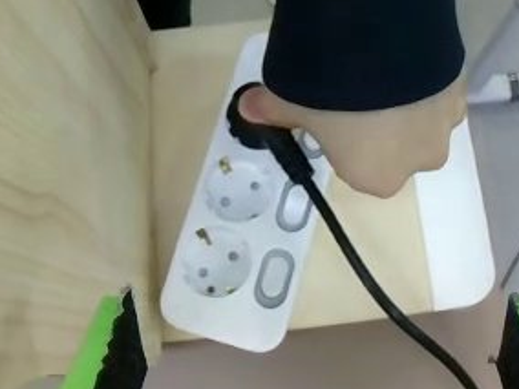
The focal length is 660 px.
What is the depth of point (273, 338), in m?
0.33
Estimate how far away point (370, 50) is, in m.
0.25
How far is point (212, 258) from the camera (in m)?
0.34
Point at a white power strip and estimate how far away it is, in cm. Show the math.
Pixel: (238, 265)
Edges: (199, 175), (314, 210)
Size in pixels = √((314 - 199)² + (210 - 175)²) = 120 px
Actual size ≈ 6.6 cm
Depth = focal length × actual size / size in pixels = 660 × 6.6 / 120 = 36.3 cm
